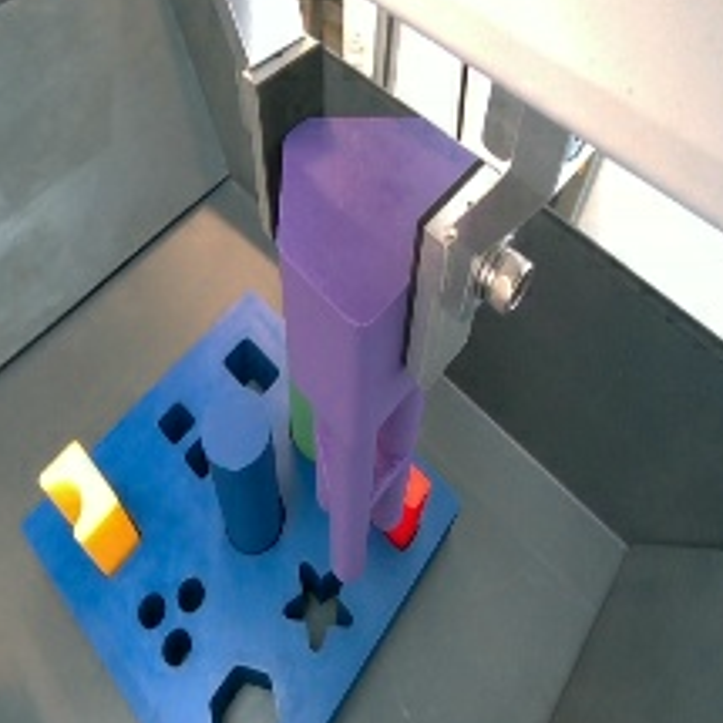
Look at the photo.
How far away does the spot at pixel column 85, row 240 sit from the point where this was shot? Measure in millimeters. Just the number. 509
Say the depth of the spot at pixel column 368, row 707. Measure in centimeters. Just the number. 37.3
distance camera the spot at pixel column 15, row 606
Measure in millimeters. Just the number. 383
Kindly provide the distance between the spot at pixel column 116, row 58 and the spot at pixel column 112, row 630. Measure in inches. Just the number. 16.5
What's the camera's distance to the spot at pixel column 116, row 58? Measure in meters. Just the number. 0.522
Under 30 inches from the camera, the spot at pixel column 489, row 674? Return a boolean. true
